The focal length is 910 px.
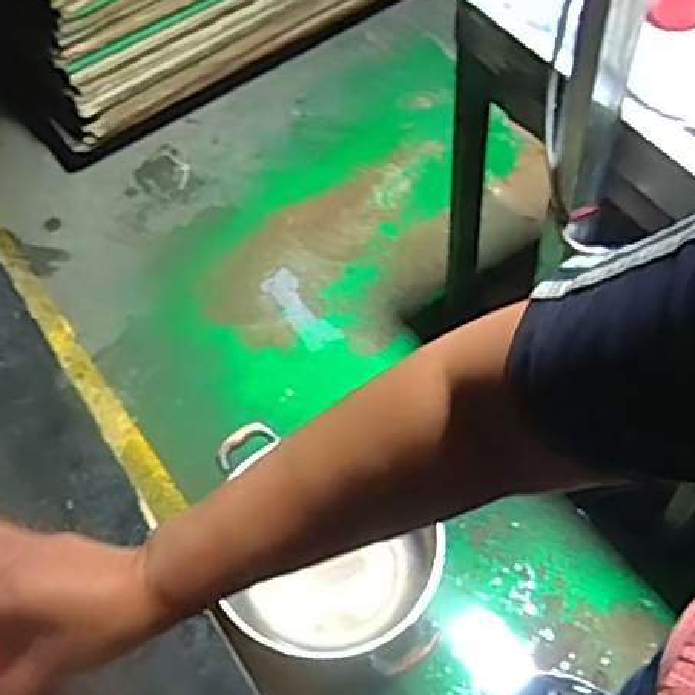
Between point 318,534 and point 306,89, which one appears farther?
point 306,89

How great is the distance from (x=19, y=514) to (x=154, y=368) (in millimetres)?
958

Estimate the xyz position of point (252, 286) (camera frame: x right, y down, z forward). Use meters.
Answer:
(-0.185, -0.117, 1.744)

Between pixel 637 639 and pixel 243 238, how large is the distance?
40.75 inches

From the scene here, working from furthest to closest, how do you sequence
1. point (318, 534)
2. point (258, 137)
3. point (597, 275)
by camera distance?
1. point (258, 137)
2. point (318, 534)
3. point (597, 275)

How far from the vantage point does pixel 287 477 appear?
0.446 m

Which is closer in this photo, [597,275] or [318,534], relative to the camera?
[597,275]

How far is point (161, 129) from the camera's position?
6.332 feet

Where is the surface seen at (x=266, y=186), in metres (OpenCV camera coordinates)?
(-0.172, -0.333, 1.893)

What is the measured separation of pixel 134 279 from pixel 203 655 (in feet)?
4.063

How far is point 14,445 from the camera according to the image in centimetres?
72.6

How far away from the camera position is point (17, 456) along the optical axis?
0.721 metres

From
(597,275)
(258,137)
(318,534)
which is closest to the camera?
(597,275)

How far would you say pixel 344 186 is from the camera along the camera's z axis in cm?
187.8

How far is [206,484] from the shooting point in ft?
4.975

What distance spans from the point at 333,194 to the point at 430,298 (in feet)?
1.059

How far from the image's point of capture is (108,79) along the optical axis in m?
1.749

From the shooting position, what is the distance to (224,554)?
45.5 cm

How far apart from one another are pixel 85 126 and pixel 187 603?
4.971 feet

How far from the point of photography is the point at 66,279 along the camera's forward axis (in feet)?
5.779

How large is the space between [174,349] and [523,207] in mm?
771

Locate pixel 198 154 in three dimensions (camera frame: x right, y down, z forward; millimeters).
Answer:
(-316, -406, 1919)
